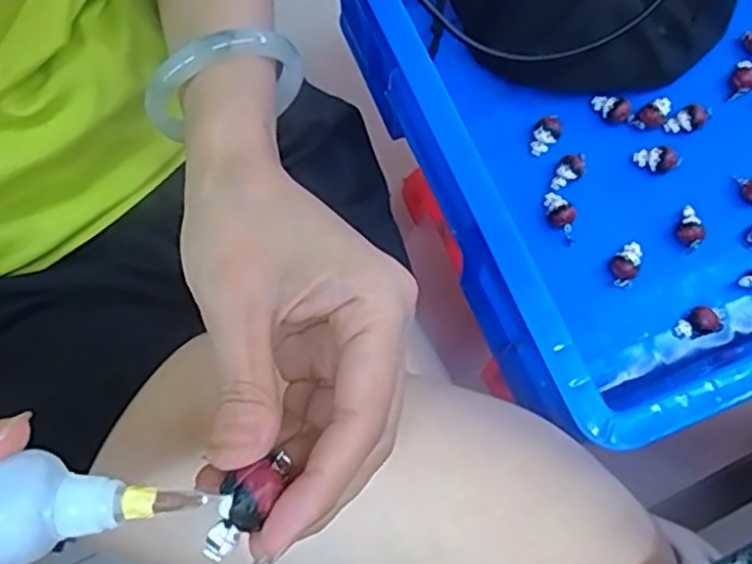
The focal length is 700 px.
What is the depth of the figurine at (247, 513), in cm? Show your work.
Endpoints: (278, 450), (213, 561)
Real size ≈ 3.7 cm
Size in the image = √((278 − 213)² + (561 − 450)²) = 129 px
Depth = focal length × real size / size in the image = 700 × 3.7 / 129 = 20.1 cm
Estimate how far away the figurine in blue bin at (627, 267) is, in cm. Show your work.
Endpoints: (626, 243), (626, 286)
Real size ≈ 3.1 cm
Size in the image = 286 − 243 = 43 px
Depth = focal length × real size / size in the image = 700 × 3.1 / 43 = 50.5 cm
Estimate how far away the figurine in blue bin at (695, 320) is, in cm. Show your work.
Endpoints: (673, 329), (723, 319)
Real size ≈ 3.6 cm
Size in the image = √((723 − 673)² + (329 − 319)²) = 51 px
Depth = focal length × real size / size in the image = 700 × 3.6 / 51 = 49.4 cm
